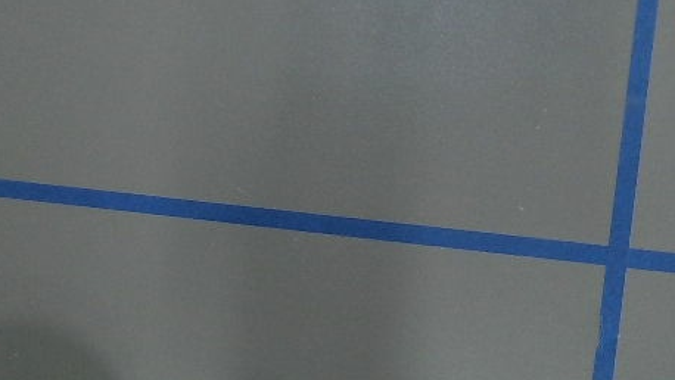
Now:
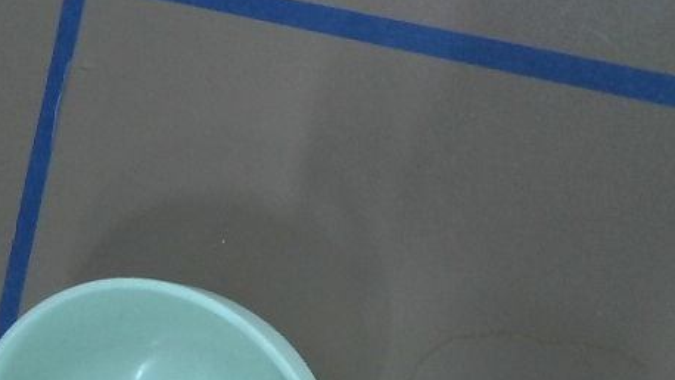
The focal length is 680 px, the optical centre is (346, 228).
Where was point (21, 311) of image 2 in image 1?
out of view
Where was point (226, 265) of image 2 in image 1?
[19, 370]
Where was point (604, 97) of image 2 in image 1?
[246, 228]
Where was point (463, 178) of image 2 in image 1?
[169, 290]
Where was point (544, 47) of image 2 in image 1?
[206, 201]
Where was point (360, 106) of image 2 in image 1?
[97, 250]
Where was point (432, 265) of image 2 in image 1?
[157, 349]
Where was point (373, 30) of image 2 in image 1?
[99, 199]
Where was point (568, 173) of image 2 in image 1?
[232, 278]
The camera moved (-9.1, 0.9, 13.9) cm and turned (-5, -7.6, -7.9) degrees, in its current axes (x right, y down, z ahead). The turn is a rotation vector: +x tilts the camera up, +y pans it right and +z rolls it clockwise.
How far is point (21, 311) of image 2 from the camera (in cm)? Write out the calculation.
Match in image 1: out of view, so can't triangulate
Depth by eye ≈ 29.3 cm
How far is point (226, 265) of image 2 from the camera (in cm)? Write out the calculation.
Match in image 1: (19, 370)
Lens distortion: small
Without the rotation = (19, 370) rotated by (5, 7.6, 7.9) degrees = (116, 266)
Parallax in x = 116 − 226 = -110 px
Pixels from centre = 116 − 346 = -230 px
Depth = (focal length × move right − pixels from centre × move ahead) ÷ parallax = (680 × (-9.1) − (-230) × 13.9) ÷ (-110) = (-6188 − (-3197)) ÷ (-110) = -2991 ÷ (-110) = 27.2 cm
